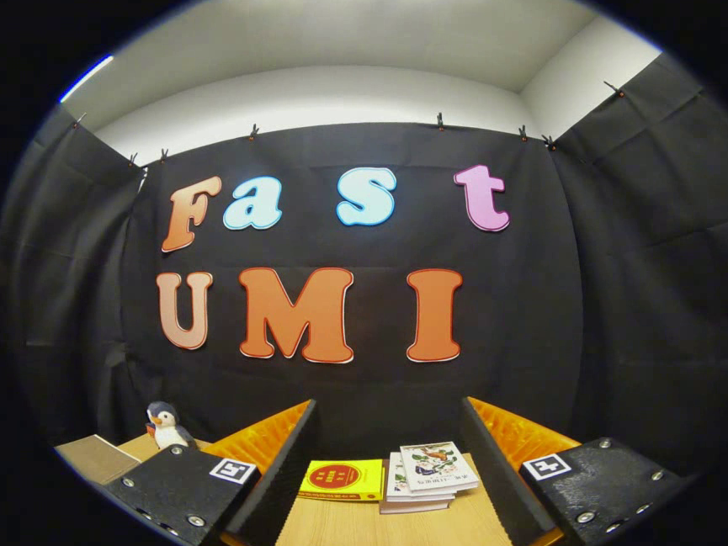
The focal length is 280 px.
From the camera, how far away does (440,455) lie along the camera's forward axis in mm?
512

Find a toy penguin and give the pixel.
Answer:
(167, 426)

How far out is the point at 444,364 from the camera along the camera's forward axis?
76.2 cm

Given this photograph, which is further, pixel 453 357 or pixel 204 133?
pixel 204 133

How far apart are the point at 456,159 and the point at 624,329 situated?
0.92 meters

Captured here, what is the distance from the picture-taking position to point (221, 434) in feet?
2.49

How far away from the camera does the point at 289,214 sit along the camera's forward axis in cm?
92.4

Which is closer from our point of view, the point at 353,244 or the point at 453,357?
the point at 453,357

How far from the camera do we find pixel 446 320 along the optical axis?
79.3cm

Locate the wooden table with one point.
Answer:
(426, 540)

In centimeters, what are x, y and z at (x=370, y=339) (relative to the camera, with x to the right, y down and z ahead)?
(1.8, 22.5, 79.5)

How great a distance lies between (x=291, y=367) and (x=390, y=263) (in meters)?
0.48

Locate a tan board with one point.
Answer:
(93, 456)

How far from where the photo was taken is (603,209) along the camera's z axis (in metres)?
0.65

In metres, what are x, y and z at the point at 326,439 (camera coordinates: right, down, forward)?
(-0.135, 0.601, 0.725)

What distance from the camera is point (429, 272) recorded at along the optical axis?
83.4cm

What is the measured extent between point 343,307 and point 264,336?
0.28 metres

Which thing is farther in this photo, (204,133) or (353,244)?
(204,133)

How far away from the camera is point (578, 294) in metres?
0.76

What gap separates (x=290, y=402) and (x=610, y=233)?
1227 millimetres

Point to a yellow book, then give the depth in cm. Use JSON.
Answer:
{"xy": [342, 479], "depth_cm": 47.2}
